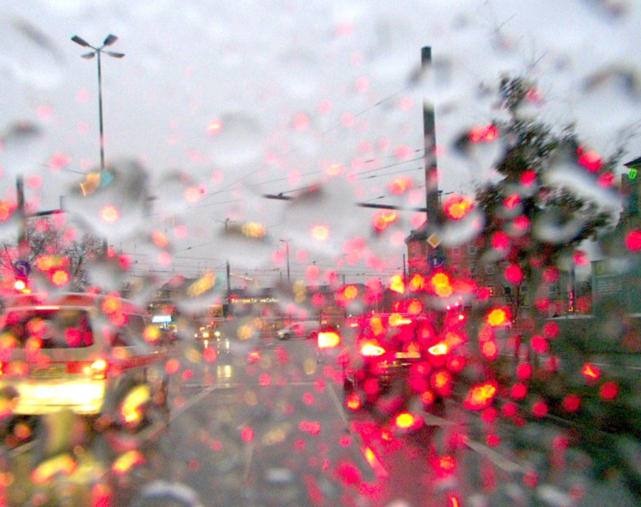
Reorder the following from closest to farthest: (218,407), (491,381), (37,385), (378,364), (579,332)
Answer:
1. (37,385)
2. (218,407)
3. (378,364)
4. (491,381)
5. (579,332)

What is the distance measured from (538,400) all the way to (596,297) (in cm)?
2449

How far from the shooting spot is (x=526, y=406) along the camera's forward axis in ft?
33.6

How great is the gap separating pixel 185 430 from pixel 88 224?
1250 cm

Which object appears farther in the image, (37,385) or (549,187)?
(549,187)

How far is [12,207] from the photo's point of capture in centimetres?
1808

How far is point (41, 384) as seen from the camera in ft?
26.3

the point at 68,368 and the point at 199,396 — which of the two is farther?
the point at 199,396

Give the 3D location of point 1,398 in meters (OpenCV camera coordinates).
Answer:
(-4.75, 2.10, 7.97)

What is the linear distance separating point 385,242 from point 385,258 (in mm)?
524

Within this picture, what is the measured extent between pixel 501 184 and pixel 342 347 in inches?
166

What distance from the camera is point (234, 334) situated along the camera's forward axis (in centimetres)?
6640

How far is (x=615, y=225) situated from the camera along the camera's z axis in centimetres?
1165

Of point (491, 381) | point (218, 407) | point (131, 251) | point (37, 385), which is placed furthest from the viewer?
point (131, 251)

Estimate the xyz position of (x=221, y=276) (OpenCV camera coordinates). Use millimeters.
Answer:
(-11840, 2687, 66716)

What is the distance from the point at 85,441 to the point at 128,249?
12.1 meters

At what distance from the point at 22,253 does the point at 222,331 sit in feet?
160

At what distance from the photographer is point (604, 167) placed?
452 inches

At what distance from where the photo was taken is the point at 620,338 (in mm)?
22628

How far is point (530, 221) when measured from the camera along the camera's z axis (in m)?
11.0

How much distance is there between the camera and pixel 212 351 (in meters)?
65.7

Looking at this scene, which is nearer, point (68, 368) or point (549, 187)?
point (68, 368)

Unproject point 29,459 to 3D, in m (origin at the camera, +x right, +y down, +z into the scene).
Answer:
(-4.31, 2.97, 7.86)
